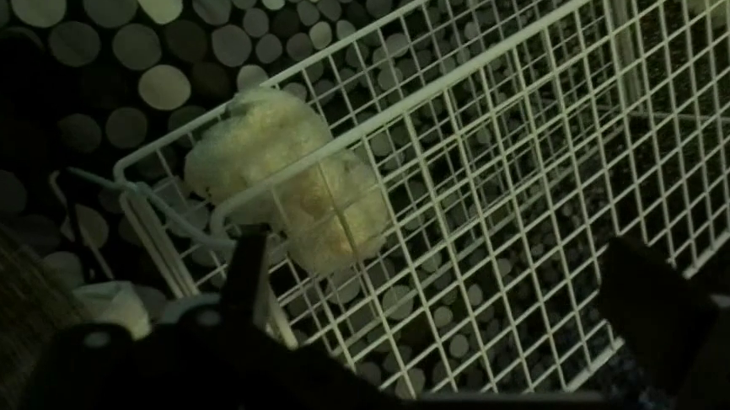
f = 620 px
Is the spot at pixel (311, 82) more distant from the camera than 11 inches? yes
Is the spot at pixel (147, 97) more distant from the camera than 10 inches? yes
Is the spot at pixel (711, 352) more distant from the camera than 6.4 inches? no
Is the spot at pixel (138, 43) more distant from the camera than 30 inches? no
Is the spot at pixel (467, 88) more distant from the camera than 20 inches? yes
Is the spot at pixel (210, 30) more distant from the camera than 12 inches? yes
